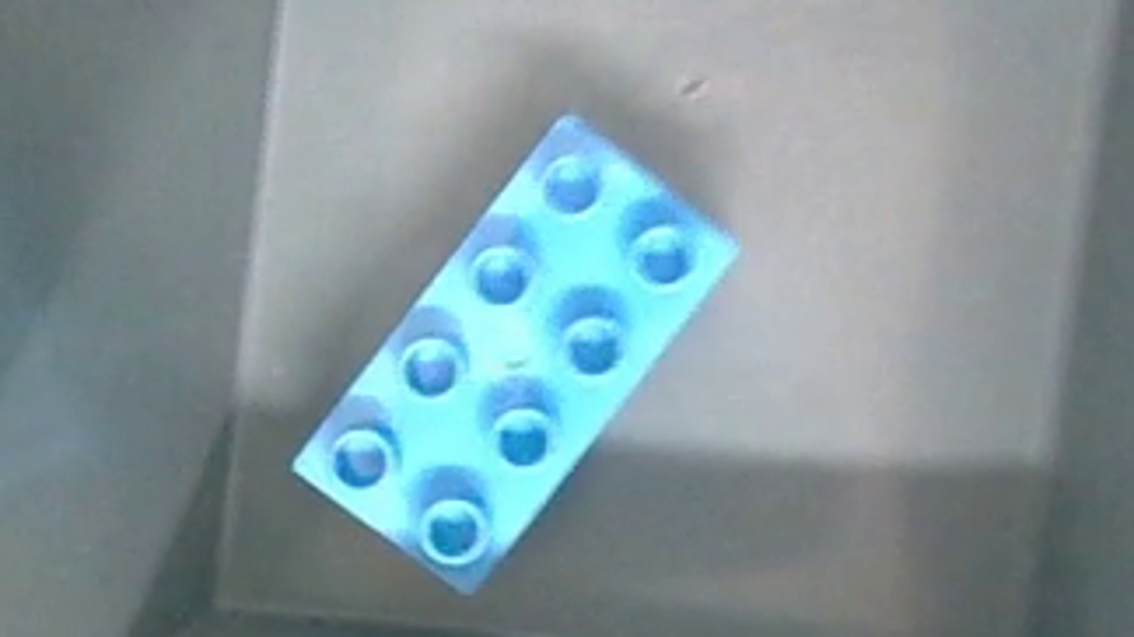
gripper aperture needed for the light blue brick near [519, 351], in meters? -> 0.031 m
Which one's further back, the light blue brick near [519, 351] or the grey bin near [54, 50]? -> the light blue brick
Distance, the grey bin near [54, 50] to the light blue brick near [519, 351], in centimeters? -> 7.5 cm
